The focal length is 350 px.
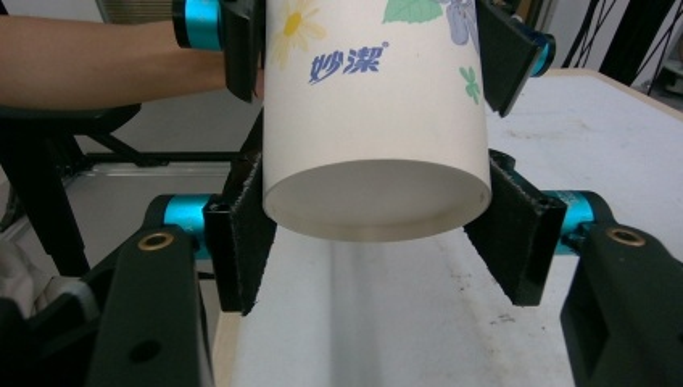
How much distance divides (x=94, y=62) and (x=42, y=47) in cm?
4.7

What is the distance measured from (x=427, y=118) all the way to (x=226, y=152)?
149.2 centimetres

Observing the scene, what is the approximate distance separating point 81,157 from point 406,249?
159.0cm

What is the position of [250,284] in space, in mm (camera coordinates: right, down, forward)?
(-22, 22, 86)

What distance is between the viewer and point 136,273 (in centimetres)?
6.1

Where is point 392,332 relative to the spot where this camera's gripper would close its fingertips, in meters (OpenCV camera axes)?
(0.021, 0.076, 0.094)

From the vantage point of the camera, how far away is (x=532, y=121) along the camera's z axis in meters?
0.431

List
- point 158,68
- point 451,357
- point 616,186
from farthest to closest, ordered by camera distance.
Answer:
point 616,186 → point 158,68 → point 451,357

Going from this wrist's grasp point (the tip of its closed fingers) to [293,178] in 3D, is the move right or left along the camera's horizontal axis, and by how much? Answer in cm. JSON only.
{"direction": "left", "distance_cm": 1.9}

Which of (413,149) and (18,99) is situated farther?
(18,99)

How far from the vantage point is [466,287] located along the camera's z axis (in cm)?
23.2

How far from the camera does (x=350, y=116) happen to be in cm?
6.6

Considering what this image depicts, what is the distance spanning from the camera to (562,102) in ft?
1.568

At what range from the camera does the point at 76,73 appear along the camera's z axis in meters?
0.311

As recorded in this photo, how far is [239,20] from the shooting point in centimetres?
8.3

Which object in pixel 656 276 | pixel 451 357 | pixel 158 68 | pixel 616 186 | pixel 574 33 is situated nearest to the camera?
pixel 656 276

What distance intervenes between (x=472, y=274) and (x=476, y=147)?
7.47 inches

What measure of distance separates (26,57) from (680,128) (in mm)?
690

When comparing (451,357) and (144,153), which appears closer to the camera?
(451,357)

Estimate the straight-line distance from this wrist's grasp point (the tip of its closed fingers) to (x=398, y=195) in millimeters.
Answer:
29

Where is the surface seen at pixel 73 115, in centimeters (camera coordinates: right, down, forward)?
(-27.8, -8.1, 36.0)

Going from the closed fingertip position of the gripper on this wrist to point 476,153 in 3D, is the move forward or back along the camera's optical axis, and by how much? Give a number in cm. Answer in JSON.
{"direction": "back", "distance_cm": 3.9}

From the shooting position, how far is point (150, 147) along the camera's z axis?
1.529 metres

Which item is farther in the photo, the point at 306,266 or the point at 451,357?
the point at 306,266

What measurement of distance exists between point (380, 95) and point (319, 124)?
0.51 inches

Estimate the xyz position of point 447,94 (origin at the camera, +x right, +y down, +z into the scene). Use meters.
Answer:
(0.021, -0.019, 0.069)

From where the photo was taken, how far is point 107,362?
0.047 metres
